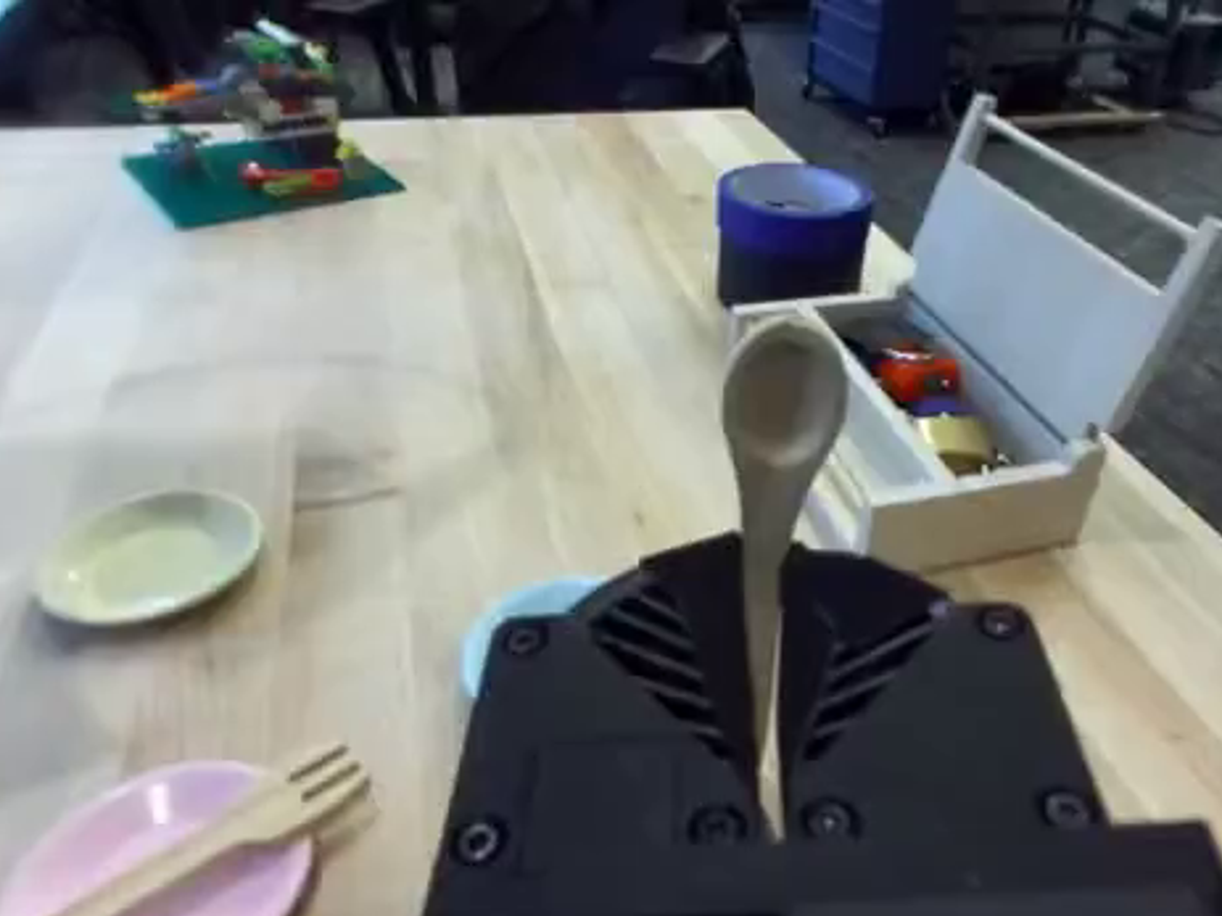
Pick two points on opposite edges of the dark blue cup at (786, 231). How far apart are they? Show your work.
Real size: about 9.1 cm
Edge pixels: (719, 234), (870, 229)
Apparent size = sqrt((870 - 719)^2 + (234 - 229)^2) = 151 px
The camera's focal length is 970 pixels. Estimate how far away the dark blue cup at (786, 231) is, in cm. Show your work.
Distance = focal length * real size / apparent size = 970 * 9.1 / 151 = 58.5 cm
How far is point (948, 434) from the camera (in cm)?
45.8
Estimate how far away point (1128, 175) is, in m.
3.675
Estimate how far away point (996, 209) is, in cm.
47.6
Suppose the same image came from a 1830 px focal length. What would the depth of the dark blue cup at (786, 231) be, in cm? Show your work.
Distance = focal length * real size / apparent size = 1830 * 9.1 / 151 = 110.3 cm
